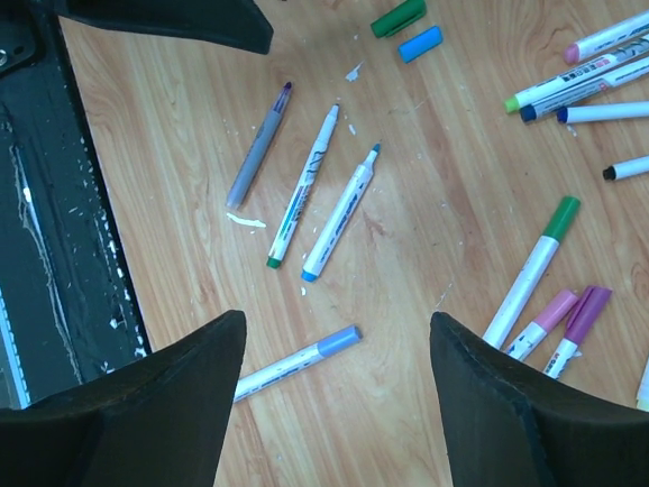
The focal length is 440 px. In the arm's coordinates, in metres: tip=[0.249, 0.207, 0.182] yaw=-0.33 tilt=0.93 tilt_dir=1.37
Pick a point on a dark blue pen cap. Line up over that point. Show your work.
Dark blue pen cap: at (423, 42)
Going straight down, the gripper lands at: (385, 305)
Offset right in the image: about 0.028 m
Offset up in the image: about 0.186 m
Image right, in the arm's axes = (cos(yaw), sin(yaw)) = (cos(-0.33), sin(-0.33)) = (0.946, -0.324)
Image up, in the arm's axes = (-sin(yaw), cos(yaw)) = (0.324, 0.946)
Move = offset right * image right + offset up * image up = 0.028 * (0.946, -0.324) + 0.186 * (0.324, 0.946) = (0.087, 0.167) m
Goal = tip + move = (0.249, 0.207) + (0.087, 0.167) = (0.336, 0.374) m
Distance to move = sqrt(0.087^2 + 0.167^2) = 0.188 m
Lined up before the move (within 0.02 m)? 0.188 >= 0.02, so no
